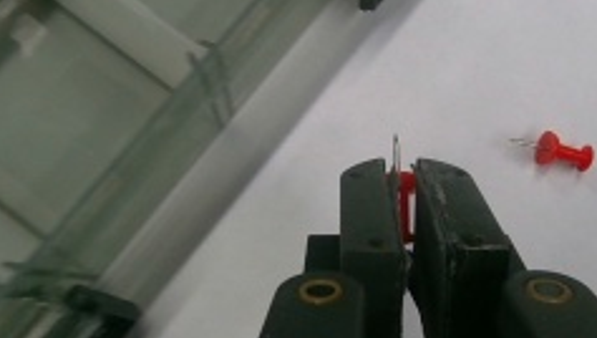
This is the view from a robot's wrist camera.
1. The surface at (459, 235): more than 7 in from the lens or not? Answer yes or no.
no
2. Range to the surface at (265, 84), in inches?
5.7 in
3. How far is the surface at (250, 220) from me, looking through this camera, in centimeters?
13.7 cm
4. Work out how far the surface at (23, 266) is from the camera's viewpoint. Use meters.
0.091 m
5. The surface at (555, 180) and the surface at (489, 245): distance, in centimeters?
8.1 cm
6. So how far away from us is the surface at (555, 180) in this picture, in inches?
5.6 in
